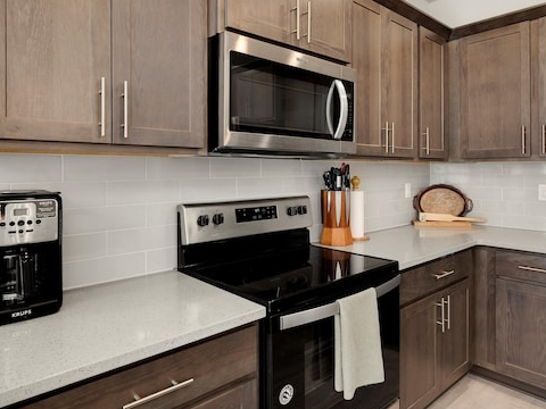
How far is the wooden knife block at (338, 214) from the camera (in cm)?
213.3
